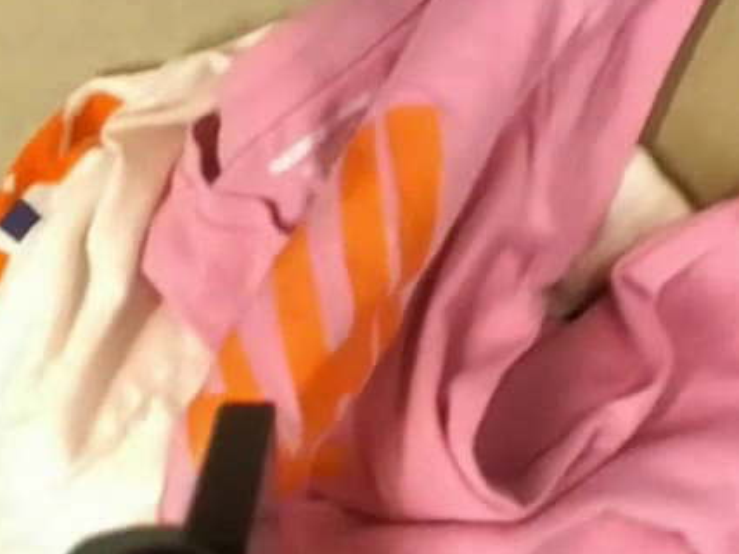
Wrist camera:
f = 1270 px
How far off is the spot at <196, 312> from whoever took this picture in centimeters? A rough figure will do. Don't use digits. thirty-six centimetres
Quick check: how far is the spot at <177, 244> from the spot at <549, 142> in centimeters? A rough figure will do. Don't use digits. eleven centimetres
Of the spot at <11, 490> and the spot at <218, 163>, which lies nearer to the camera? the spot at <218, 163>
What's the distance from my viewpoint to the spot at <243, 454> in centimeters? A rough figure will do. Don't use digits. fourteen centimetres
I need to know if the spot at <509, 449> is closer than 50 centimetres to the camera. yes
